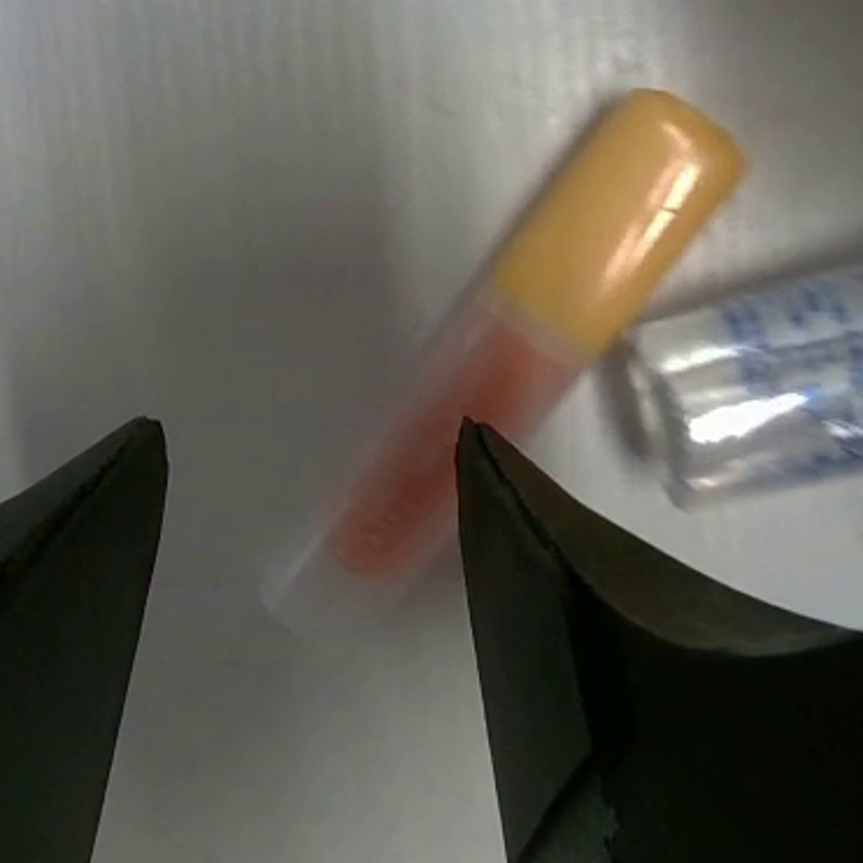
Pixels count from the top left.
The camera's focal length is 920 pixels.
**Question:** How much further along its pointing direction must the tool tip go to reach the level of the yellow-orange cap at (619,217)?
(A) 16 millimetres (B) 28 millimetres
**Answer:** (B)

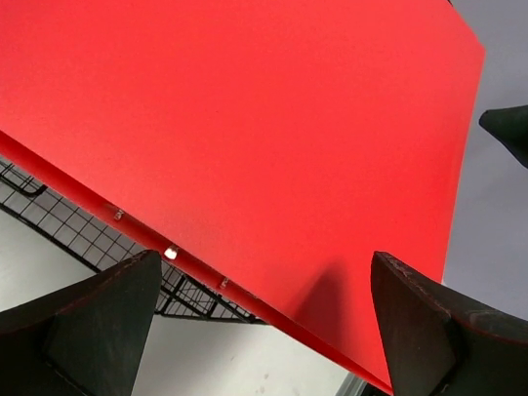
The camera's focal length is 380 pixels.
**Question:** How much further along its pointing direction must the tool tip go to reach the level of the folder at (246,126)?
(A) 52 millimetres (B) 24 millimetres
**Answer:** (A)

